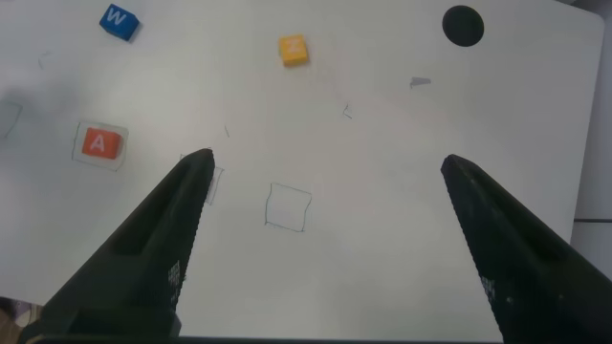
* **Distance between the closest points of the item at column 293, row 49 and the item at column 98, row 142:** 20.7 centimeters
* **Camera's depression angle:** 81°
